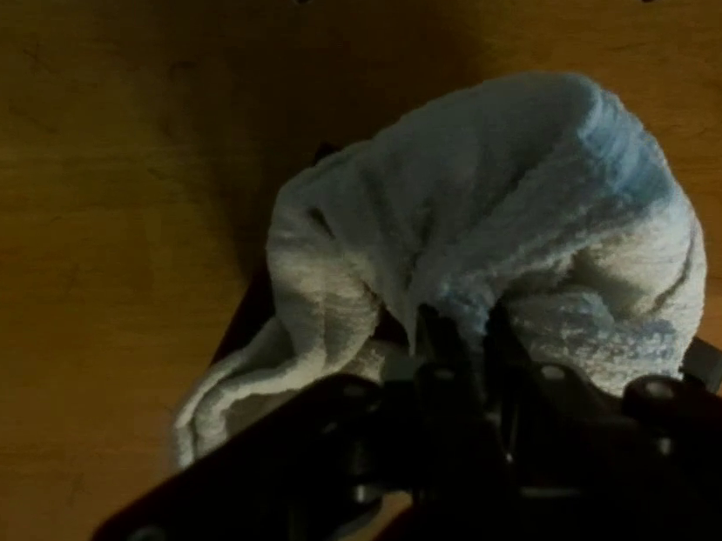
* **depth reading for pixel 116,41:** 0.292 m.
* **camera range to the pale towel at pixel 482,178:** 0.178 m.
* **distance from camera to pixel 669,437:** 0.115 m.
